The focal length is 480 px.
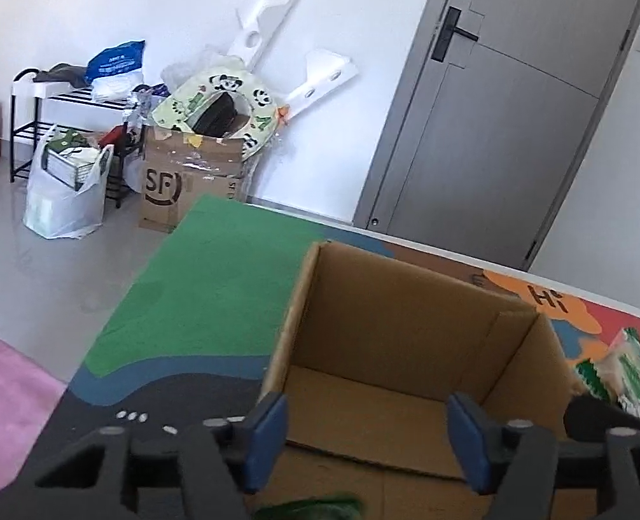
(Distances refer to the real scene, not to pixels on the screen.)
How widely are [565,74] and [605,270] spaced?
829mm

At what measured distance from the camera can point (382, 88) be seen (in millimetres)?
1758

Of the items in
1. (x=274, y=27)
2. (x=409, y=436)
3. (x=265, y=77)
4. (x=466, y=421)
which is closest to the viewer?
(x=466, y=421)

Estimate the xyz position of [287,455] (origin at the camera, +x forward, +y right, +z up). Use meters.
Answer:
(0.252, -0.020, -0.109)

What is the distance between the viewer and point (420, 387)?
1.029 ft

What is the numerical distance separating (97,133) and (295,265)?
163.8 centimetres

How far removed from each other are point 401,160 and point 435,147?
149 millimetres

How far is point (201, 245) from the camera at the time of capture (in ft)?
1.420

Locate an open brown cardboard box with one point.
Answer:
(310, 309)

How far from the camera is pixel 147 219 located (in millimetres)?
1752

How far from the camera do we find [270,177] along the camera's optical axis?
77.33 inches

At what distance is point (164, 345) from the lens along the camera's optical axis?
31.3 centimetres

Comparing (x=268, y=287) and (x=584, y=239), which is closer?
(x=268, y=287)

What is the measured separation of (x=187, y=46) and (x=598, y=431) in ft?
6.321

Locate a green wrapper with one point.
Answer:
(310, 509)

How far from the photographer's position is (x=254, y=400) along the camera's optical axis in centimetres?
29.3

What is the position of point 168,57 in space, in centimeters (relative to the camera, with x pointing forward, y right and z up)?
(173.8, -62.8, 82.1)

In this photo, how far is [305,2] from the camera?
5.296 ft

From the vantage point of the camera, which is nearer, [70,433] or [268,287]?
[70,433]
